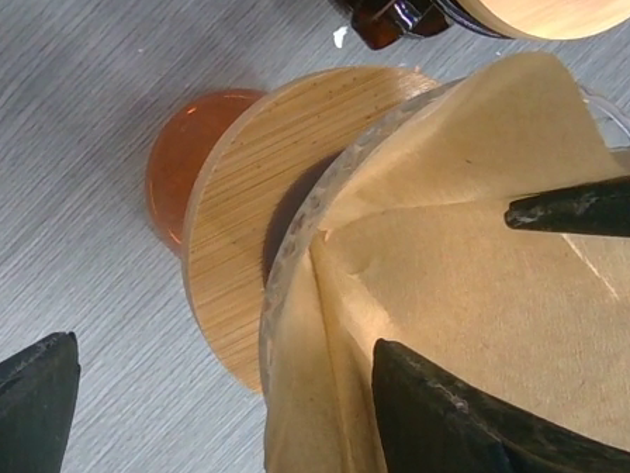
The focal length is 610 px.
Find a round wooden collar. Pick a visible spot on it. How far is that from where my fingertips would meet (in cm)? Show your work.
Where the fingertips would meet: pixel (223, 347), depth ≈ 14.9 cm
Round wooden collar: pixel (305, 121), depth ≈ 15.4 cm
Forward = object depth - fingertip depth = 15.4 - 14.9 = 0.5 cm
Right of the fingertips ≈ 2.1 cm
Down from the fingertips ≈ -5.6 cm
Distance = sqrt(forward^2 + right^2 + down^2) = sqrt(0.5^2 + 2.1^2 + (-5.6)^2) = 6.0 cm
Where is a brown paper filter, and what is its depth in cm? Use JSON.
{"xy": [570, 320], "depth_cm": 13.9}
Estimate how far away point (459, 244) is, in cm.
14.5
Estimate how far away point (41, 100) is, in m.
0.27
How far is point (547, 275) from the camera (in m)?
0.14
